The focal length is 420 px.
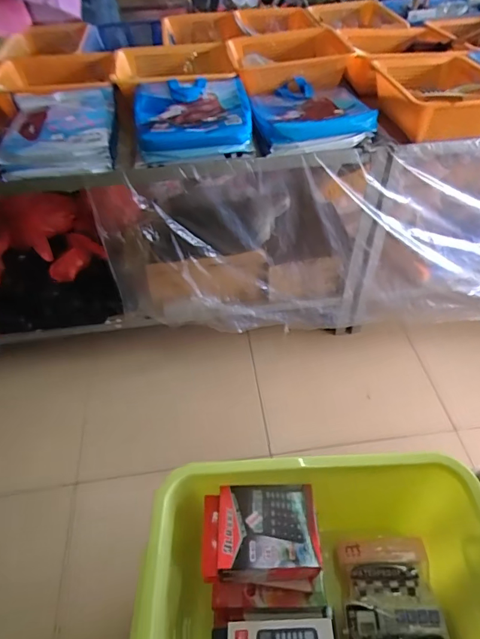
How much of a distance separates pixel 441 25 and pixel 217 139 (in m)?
1.139

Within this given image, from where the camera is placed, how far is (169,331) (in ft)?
5.033

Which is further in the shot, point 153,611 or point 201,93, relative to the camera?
point 201,93

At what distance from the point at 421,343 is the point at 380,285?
0.341 metres

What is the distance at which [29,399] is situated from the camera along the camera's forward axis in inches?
56.56

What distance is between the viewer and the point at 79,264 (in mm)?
1463

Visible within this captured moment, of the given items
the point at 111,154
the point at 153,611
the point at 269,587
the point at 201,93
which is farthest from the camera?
the point at 201,93

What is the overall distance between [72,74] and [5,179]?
1.934 ft

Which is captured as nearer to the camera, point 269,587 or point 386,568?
point 269,587

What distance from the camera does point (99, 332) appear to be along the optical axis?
4.955 feet

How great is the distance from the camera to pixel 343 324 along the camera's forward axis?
1.550 m

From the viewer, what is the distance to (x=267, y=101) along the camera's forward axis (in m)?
1.239

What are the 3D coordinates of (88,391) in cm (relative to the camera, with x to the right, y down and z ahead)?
(-52.4, 25.0, 147.8)

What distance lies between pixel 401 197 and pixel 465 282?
46.6 centimetres

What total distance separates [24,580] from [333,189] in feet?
5.125

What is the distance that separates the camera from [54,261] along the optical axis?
55.41 inches

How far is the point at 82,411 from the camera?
1.456 m

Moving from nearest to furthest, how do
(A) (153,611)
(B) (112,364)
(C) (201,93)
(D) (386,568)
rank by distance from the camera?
(A) (153,611) < (D) (386,568) < (C) (201,93) < (B) (112,364)

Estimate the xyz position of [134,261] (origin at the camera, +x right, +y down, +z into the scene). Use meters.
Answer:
(-0.335, -0.185, 1.342)

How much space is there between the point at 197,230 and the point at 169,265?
198mm

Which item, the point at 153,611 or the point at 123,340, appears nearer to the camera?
the point at 153,611

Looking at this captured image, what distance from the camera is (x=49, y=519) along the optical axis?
4.176 feet

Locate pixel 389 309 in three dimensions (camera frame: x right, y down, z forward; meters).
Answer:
(0.551, -0.037, 1.568)
